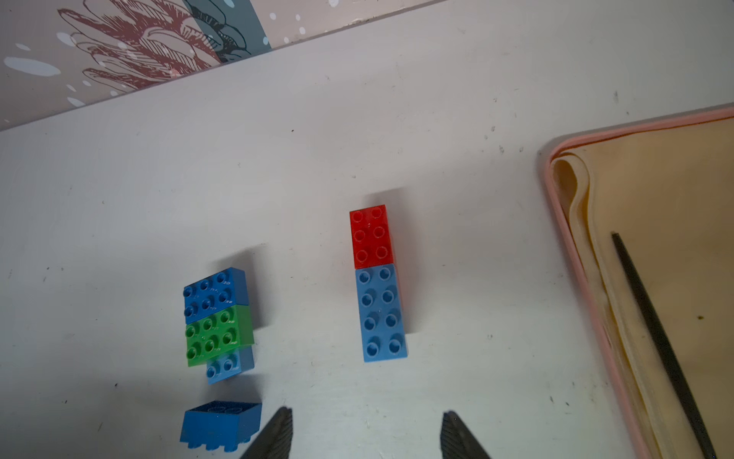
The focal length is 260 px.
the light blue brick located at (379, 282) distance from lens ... 19.8 centimetres.
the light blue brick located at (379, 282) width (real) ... 3.2 centimetres.
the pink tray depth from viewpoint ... 22.1 centimetres.
